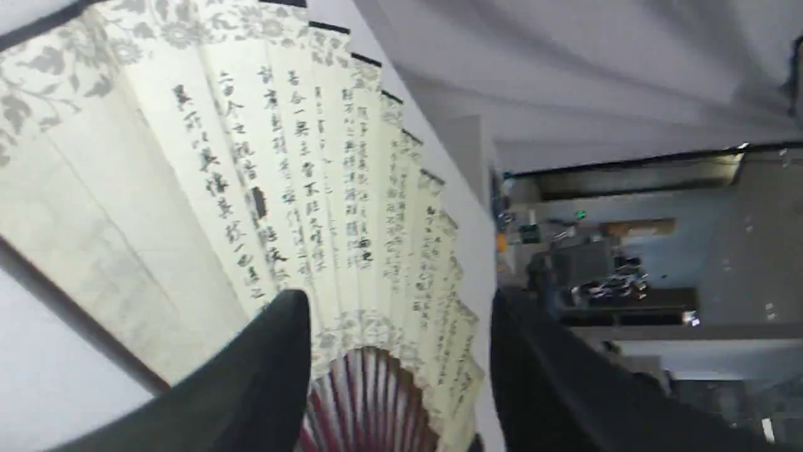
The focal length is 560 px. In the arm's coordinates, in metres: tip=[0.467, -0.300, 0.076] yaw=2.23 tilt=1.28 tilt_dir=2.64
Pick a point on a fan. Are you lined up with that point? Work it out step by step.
Fan: at (216, 182)
Going straight down, the gripper lands at: (33, 308)
Gap right in the picture ≈ 0.077 m
Gap up in the picture ≈ 0.039 m
Picture right, in the arm's axes = (cos(yaw), sin(yaw)) = (cos(2.23), sin(2.23)) = (-0.612, 0.790)
Picture up, in the arm's axes = (-sin(yaw), cos(yaw)) = (-0.790, -0.612)
Move = gap right × picture right + gap up × picture up = 0.077 × (-0.612, 0.790) + 0.039 × (-0.790, -0.612) = (-0.078, 0.037) m
Target = tip + move = (0.467, -0.300) + (-0.078, 0.037) = (0.389, -0.263) m
Distance to move = √((-0.078)² + 0.037²) = 0.086 m
Lined up (within 0.02 m)? 0.086 ≥ 0.02, so no
